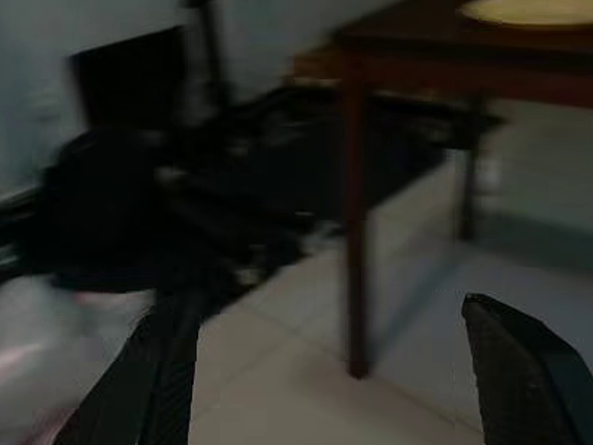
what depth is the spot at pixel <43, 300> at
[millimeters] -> From the viewpoint of this photo, the spot at pixel <43, 300> is 978mm away.
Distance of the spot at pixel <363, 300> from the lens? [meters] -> The z-distance from the camera to the spot at pixel <363, 300> is 1.02m.
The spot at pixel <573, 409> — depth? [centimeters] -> The depth of the spot at pixel <573, 409> is 8cm.
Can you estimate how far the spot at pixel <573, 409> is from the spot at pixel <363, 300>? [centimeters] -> The segment joining the spot at pixel <363, 300> and the spot at pixel <573, 409> has a length of 95cm.
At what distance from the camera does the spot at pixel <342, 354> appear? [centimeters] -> The spot at pixel <342, 354> is at a depth of 116cm.
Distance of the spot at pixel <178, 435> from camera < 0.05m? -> No
